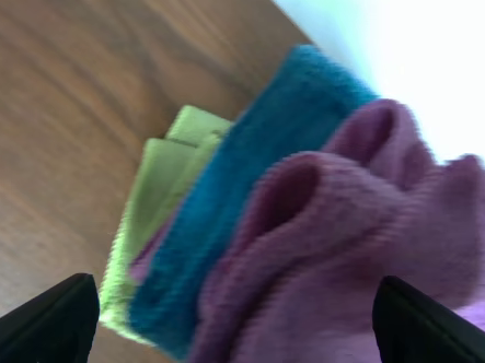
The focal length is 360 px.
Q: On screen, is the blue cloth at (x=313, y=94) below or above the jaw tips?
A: In the photo, the blue cloth at (x=313, y=94) is above the jaw tips.
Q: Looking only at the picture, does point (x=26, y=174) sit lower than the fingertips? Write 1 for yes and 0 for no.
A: 0.
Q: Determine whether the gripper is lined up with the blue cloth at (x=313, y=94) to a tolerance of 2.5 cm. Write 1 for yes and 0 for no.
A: 0
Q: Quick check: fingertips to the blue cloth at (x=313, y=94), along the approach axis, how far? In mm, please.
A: I'd say 71 mm.
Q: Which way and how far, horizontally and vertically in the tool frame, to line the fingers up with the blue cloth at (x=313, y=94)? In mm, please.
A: Go 33 mm to the right and 35 mm up.
